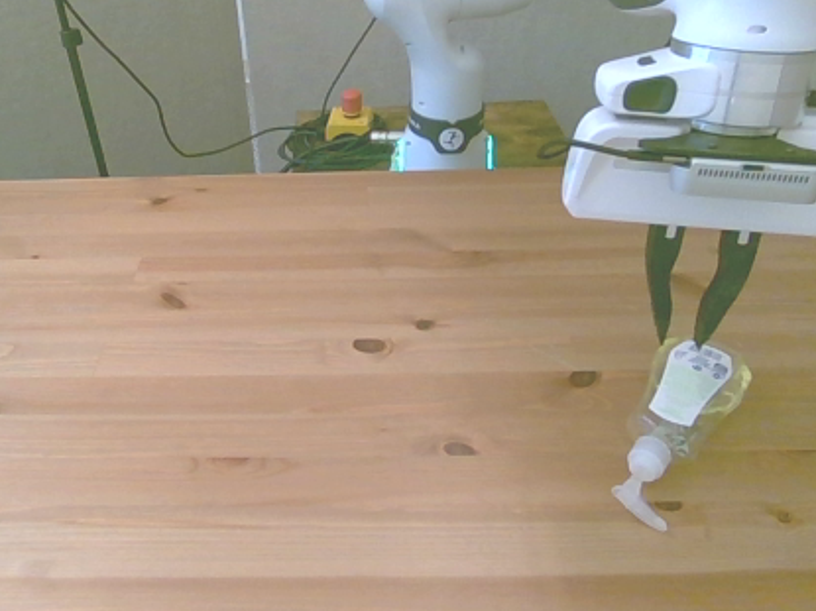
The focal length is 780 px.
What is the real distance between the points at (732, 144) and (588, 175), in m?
0.089
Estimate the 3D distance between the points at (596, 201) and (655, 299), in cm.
9.3
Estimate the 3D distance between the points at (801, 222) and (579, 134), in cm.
15.7
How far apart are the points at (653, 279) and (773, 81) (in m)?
0.166
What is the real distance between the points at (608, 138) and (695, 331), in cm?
17.1
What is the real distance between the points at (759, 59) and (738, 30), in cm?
2.2
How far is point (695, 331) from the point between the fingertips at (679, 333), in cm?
1.1
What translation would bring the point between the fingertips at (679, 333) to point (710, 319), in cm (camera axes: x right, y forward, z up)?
1.4, -2.0, 1.3
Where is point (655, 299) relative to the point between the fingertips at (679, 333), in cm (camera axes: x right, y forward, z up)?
-2.4, -1.5, 2.6
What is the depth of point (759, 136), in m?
0.495
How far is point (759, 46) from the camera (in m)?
0.461
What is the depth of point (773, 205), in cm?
51.8
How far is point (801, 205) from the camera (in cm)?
51.4
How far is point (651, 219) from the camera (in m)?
0.551
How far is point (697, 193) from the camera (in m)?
0.525
